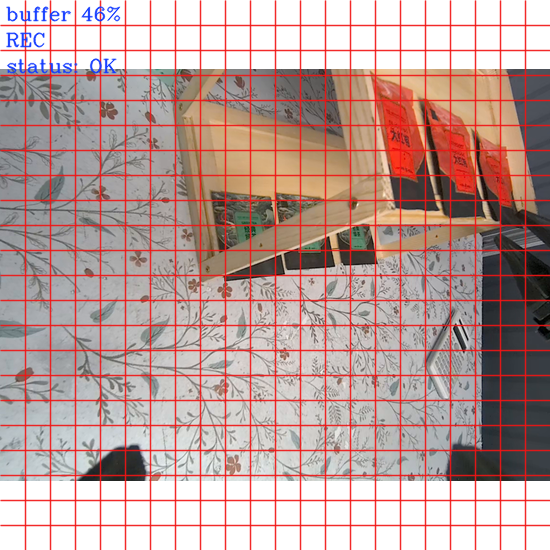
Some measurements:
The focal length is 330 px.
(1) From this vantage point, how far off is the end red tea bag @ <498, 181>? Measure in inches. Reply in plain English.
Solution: Depth: 13.1 in.
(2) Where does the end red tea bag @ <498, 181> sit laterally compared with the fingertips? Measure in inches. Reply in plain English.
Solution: Best guess: 8.3 in right.
